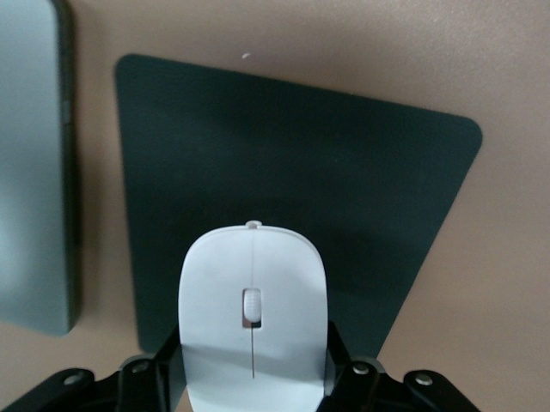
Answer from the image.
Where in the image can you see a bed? I can't find the bed in this picture.
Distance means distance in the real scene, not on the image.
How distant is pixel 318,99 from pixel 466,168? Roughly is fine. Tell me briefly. roughly 7 cm
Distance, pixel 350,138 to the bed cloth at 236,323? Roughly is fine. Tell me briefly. I can't see the bed cloth here.
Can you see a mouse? Yes
